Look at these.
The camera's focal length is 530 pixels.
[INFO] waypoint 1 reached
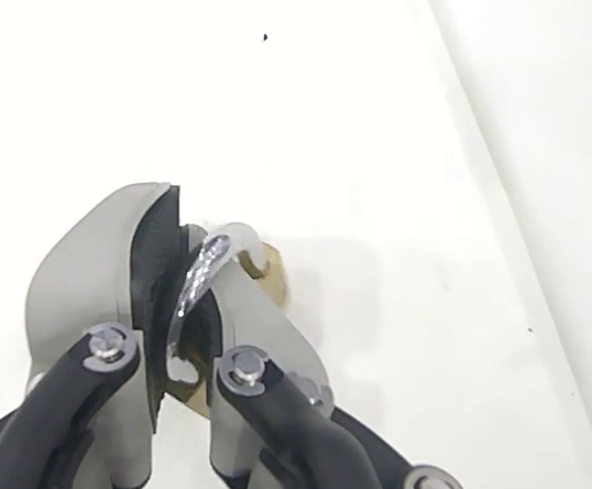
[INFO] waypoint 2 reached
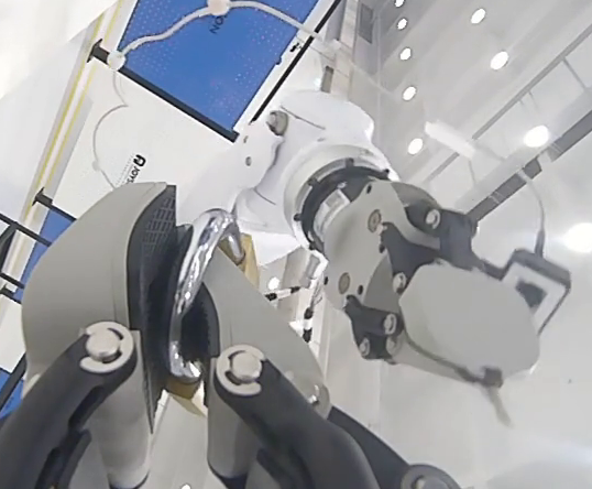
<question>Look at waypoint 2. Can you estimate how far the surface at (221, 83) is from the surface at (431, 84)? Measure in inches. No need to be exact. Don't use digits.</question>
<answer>Three hundred eighty-six inches</answer>
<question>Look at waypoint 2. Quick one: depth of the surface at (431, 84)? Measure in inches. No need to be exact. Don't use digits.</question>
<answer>Four hundred eighty-four inches</answer>
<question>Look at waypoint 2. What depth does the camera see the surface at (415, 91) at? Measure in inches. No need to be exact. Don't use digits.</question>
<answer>Four hundred ninety inches</answer>
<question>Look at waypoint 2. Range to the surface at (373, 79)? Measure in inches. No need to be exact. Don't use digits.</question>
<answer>Five hundred thirteen inches</answer>
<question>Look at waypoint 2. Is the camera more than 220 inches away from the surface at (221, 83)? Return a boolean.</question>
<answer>False</answer>
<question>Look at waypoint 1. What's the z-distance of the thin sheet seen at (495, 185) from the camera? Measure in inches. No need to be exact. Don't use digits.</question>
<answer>Seven inches</answer>
